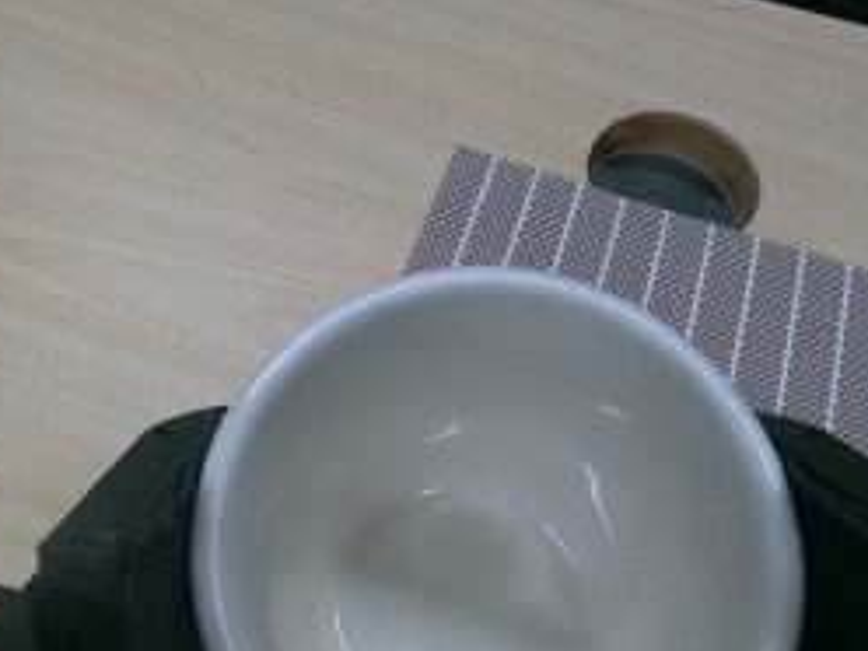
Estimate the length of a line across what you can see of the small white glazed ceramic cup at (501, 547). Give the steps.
Actual size ≈ 6.3 cm
Edge pixels: (194, 547), (799, 547)
Size in the image = 799 − 194 = 605 px
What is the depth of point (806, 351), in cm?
19.6
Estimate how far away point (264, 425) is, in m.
0.09
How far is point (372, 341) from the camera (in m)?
0.09
